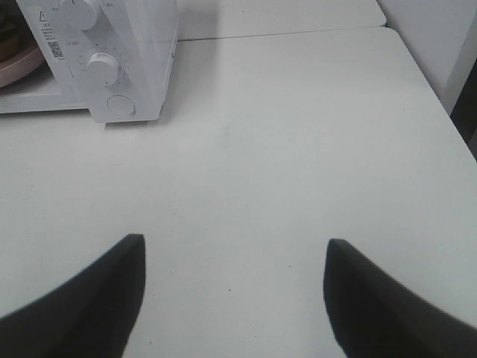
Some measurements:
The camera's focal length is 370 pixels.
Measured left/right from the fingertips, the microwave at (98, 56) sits 15.9 centimetres to the left.
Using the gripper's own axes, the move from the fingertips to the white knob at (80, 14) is 16.2 centimetres to the left, 8.0 centimetres up and 33.4 centimetres forward.
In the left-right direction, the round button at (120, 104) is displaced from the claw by 15.3 centimetres to the left.
